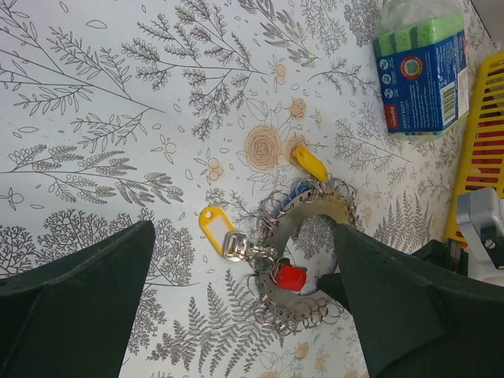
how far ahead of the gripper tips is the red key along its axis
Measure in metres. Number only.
0.043

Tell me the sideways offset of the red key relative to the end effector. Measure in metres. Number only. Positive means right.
0.045

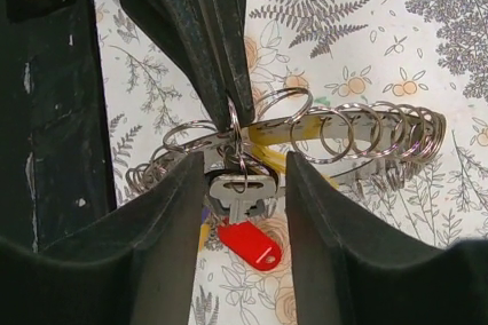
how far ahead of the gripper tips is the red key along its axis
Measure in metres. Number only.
0.041

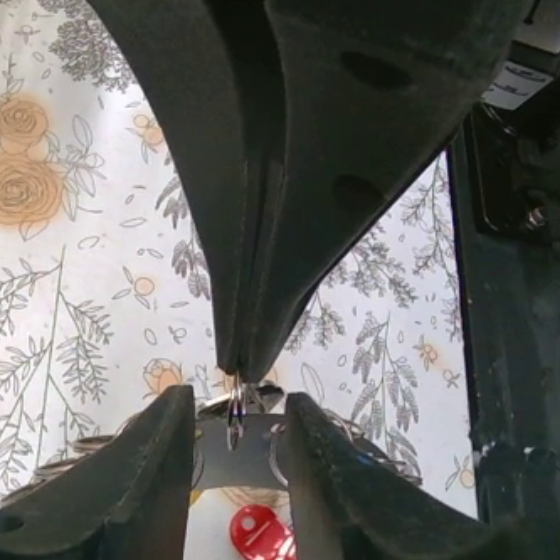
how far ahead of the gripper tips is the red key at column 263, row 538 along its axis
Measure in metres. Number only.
0.022

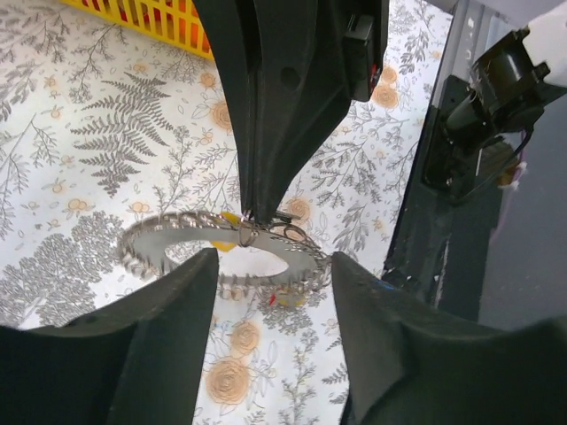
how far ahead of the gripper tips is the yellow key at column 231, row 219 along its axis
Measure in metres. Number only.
0.041

